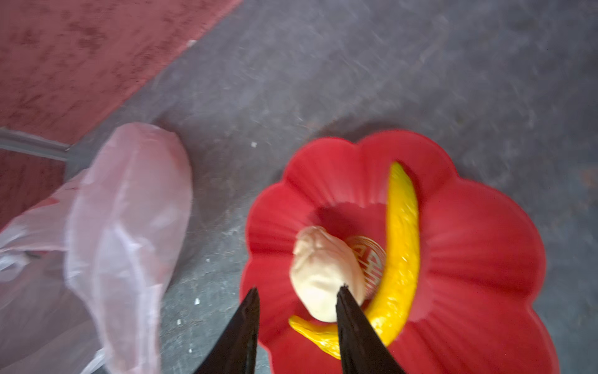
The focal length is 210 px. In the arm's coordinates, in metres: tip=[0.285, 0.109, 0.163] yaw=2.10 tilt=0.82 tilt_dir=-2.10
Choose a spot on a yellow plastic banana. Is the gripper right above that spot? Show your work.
Yellow plastic banana: pixel (387, 312)
Where the gripper would land: (348, 267)
Offset right in the image ~ 0.027 m
Offset up in the image ~ -0.037 m
Image right, in the arm's axes = (cos(yaw), sin(yaw)) = (cos(2.10), sin(2.10)) = (-0.505, 0.863)
Image up, in the arm's axes = (-sin(yaw), cos(yaw)) = (-0.863, -0.505)
Move = offset right * image right + offset up * image up = 0.027 * (-0.505, 0.863) + (-0.037) * (-0.863, -0.505) = (0.018, 0.042) m
New position = tip + move = (0.285, 0.109) + (0.018, 0.042) = (0.303, 0.151) m
Distance to move = sqrt(0.018**2 + 0.042**2) = 0.046 m
Lined up (within 0.02 m)? 0.046 >= 0.02, so no
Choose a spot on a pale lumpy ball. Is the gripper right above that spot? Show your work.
Pale lumpy ball: pixel (325, 266)
Where the gripper would land: (348, 267)
Offset right in the image ~ -0.018 m
Offset up in the image ~ 0.000 m
Image right, in the arm's axes = (cos(yaw), sin(yaw)) = (cos(2.10), sin(2.10)) = (-0.505, 0.863)
Image up, in the arm's axes = (-sin(yaw), cos(yaw)) = (-0.863, -0.505)
Move = offset right * image right + offset up * image up = -0.018 * (-0.505, 0.863) + 0.000 * (-0.863, -0.505) = (0.009, -0.016) m
New position = tip + move = (0.285, 0.109) + (0.009, -0.016) = (0.294, 0.093) m
Distance to move = sqrt(0.009**2 + (-0.016)**2) = 0.018 m
Lined up (within 0.02 m)? 0.018 < 0.02, so yes
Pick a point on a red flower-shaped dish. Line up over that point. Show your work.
Red flower-shaped dish: pixel (474, 328)
Where the gripper would land: (348, 267)
Offset right in the image ~ 0.088 m
Offset up in the image ~ -0.041 m
Image right, in the arm's axes = (cos(yaw), sin(yaw)) = (cos(2.10), sin(2.10)) = (-0.505, 0.863)
Image up, in the arm's axes = (-sin(yaw), cos(yaw)) = (-0.863, -0.505)
Move = offset right * image right + offset up * image up = 0.088 * (-0.505, 0.863) + (-0.041) * (-0.863, -0.505) = (-0.009, 0.097) m
New position = tip + move = (0.285, 0.109) + (-0.009, 0.097) = (0.276, 0.206) m
Distance to move = sqrt((-0.009)**2 + 0.097**2) = 0.097 m
Lined up to begin with (within 0.02 m)? 0.097 >= 0.02, so no
